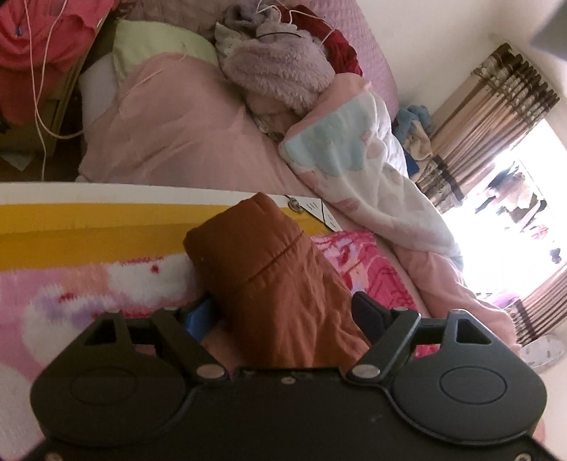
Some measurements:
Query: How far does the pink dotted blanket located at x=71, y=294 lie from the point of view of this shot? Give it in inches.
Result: 4 inches
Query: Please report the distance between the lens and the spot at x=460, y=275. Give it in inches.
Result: 25 inches
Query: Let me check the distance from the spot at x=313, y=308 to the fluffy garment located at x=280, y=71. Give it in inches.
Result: 18 inches
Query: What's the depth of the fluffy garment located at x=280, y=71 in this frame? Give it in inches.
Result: 17 inches
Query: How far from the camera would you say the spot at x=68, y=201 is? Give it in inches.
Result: 5 inches
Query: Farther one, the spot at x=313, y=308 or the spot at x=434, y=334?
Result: The spot at x=313, y=308
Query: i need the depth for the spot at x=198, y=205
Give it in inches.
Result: 8 inches
